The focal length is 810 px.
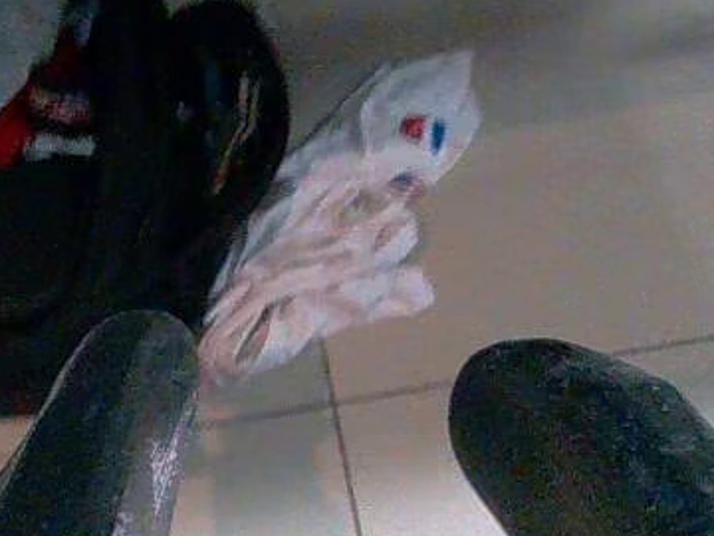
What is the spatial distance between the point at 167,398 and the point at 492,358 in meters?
0.04

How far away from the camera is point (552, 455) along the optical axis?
0.260 ft

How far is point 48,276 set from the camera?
0.57 metres

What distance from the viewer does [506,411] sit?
0.295 ft

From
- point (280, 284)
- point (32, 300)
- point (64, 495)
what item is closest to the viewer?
point (64, 495)

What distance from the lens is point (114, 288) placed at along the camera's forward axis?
61.3 cm

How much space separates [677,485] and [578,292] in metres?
0.74

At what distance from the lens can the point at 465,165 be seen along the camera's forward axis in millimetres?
853

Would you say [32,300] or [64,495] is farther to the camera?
[32,300]

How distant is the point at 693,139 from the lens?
0.88 meters

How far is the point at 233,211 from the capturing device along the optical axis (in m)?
0.70

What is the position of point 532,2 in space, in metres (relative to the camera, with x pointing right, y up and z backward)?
(0.198, 0.300, -0.957)

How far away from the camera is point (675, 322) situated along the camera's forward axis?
0.78m

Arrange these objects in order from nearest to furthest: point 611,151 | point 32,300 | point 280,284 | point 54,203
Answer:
point 32,300
point 54,203
point 280,284
point 611,151

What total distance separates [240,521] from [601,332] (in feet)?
1.23

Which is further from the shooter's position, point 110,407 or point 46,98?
point 46,98

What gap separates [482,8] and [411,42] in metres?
0.10

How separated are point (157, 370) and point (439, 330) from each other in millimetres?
688

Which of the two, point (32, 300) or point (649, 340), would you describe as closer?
point (32, 300)

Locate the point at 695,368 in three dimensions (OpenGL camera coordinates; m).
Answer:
(0.307, -0.093, -0.756)

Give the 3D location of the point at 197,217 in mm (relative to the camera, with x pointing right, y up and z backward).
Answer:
(-141, 43, -703)

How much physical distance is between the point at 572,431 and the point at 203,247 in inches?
25.13

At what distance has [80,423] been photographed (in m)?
0.07
